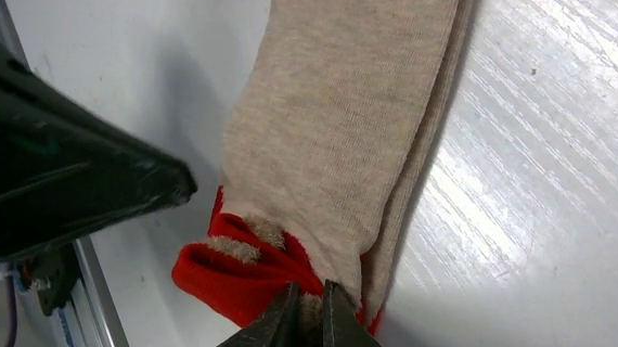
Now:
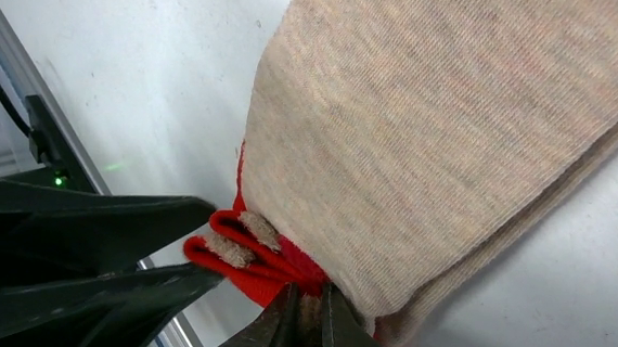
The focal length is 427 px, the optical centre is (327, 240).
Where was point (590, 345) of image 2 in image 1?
[540, 280]
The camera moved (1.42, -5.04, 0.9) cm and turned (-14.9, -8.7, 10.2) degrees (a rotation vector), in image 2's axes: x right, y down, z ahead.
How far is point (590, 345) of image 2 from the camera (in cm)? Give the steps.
Match in image 1: (540, 280)
Lens distortion: small
With the camera's turn undone = (540, 280) rotated by (14.9, 8.7, -10.2) degrees = (628, 117)
Parallax in y = 117 − 345 = -228 px
Pixels from centre = 117 − 240 = -123 px
Depth = (focal length × move down − pixels from centre × move ahead) / parallax = (427 × (-5.04) − (-123) × 0.9) / (-228) = (-2152.08 − (-110.7)) / (-228) = -2041.38 / (-228) = 9.0 cm
